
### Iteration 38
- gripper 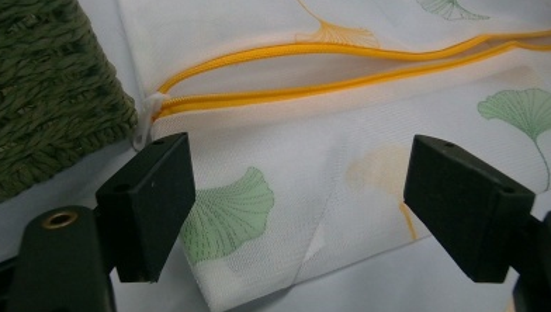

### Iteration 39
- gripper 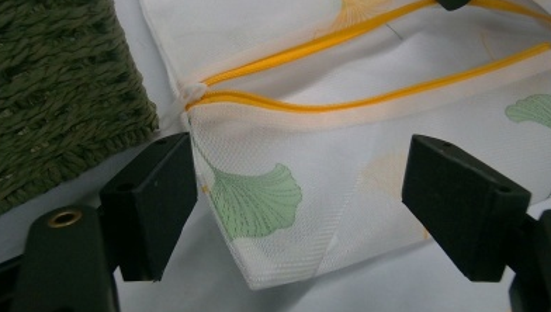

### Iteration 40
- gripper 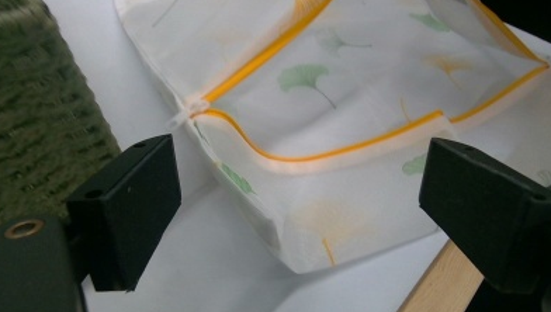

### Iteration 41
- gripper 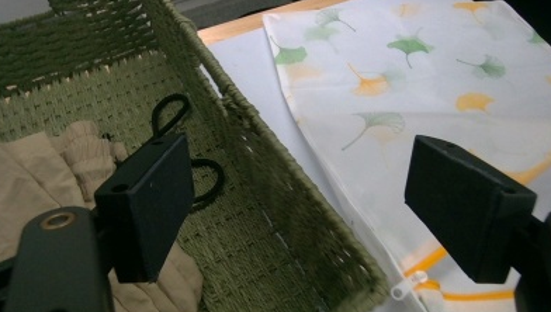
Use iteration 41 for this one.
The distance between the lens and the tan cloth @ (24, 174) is 22.5 cm.
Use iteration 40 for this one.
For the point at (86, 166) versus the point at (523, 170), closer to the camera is the point at (86, 166).
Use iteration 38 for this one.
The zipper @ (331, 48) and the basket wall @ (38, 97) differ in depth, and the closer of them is the basket wall.
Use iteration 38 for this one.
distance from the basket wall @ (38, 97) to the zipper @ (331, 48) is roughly 13.6 cm
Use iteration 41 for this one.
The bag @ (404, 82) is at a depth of 38.0 cm.
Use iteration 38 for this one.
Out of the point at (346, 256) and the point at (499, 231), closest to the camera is the point at (499, 231).
